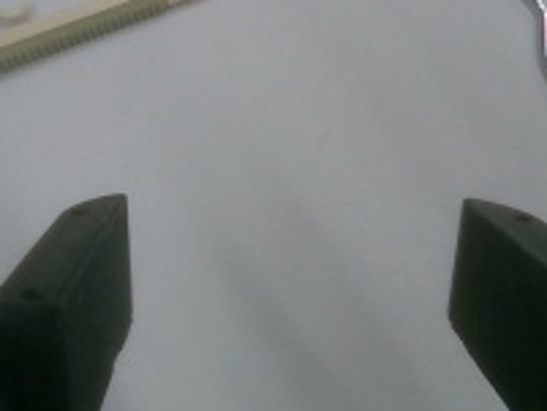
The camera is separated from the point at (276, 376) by 0.166 m.
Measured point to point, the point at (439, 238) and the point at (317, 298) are 0.042 m apart.
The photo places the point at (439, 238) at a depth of 0.181 m.
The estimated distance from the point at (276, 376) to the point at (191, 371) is 0.024 m.
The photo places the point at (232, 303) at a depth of 0.171 m.
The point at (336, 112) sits 0.189 m from the camera.
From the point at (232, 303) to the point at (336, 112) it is 0.068 m.
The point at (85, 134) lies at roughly 0.180 m from the camera.
